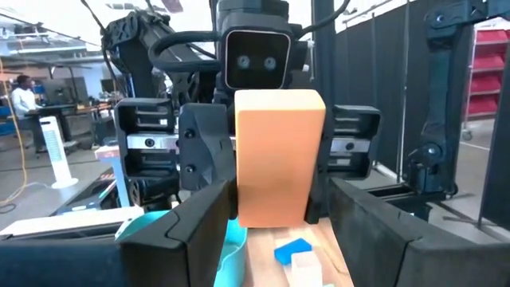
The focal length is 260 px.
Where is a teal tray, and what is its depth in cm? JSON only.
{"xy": [229, 273], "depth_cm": 35.2}
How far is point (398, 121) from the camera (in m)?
2.81
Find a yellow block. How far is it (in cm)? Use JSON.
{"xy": [280, 115], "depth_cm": 8.5}
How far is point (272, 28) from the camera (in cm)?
16.6
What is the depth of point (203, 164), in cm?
16.3
